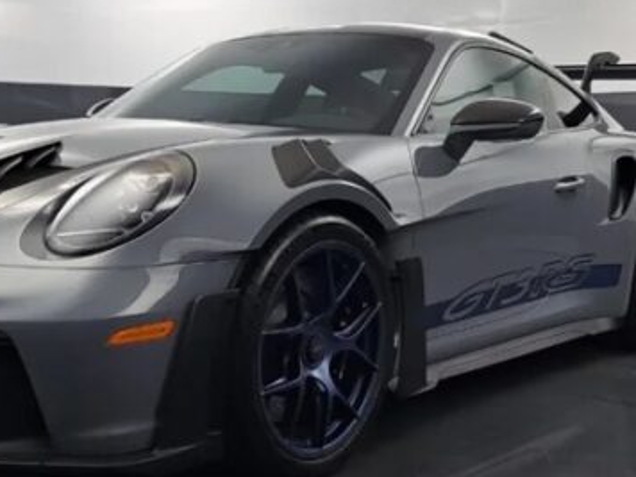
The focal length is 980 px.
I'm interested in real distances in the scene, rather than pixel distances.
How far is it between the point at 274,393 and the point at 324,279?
30 centimetres

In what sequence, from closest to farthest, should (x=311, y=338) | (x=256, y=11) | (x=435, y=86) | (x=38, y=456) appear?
(x=38, y=456), (x=311, y=338), (x=435, y=86), (x=256, y=11)

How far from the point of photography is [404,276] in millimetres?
2506

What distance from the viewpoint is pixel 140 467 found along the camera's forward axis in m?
1.90

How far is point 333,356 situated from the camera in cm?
232

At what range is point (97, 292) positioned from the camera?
1.84m

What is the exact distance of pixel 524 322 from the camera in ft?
10.1

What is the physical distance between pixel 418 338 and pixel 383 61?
0.87 meters

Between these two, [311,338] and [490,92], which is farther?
[490,92]

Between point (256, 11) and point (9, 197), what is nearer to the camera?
point (9, 197)

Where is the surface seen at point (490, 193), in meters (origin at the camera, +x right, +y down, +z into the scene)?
(0.47, -0.12, 2.84)

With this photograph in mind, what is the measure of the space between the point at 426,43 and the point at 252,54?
0.56 m

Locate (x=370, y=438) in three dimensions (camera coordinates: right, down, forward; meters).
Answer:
(0.14, 0.54, 2.67)

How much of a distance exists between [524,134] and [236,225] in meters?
1.15

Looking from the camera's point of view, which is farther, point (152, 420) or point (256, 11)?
point (256, 11)

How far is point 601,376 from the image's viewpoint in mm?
3515

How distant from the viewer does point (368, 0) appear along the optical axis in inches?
301

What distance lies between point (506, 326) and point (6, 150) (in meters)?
1.54

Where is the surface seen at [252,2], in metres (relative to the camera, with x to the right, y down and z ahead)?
(-0.49, -1.74, 7.26)

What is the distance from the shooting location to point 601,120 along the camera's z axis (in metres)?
3.77

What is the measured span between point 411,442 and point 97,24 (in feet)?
15.5

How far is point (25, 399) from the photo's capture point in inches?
71.1

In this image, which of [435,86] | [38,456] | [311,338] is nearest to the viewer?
[38,456]
